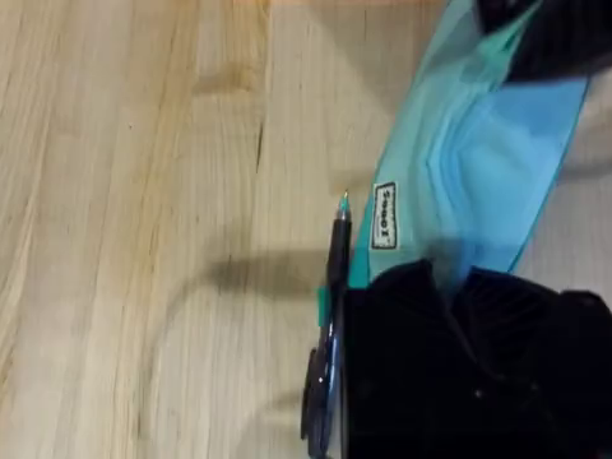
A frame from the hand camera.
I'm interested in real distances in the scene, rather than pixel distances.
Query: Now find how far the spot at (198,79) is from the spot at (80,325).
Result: 16.5 cm
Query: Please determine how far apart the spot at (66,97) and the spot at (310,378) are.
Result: 23.4 cm
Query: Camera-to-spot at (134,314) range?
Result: 27.7 cm
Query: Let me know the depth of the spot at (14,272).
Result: 29.2 cm
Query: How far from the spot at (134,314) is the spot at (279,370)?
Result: 9.2 cm
